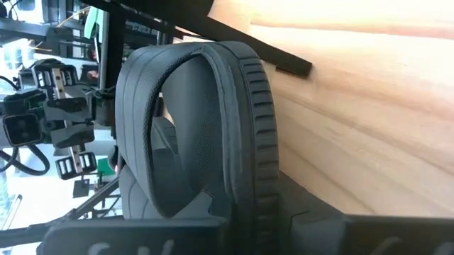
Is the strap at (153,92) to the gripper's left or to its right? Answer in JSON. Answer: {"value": "left"}
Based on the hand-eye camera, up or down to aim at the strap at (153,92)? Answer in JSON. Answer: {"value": "up"}
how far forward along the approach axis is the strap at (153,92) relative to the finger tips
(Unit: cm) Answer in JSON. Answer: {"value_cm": 0.8}
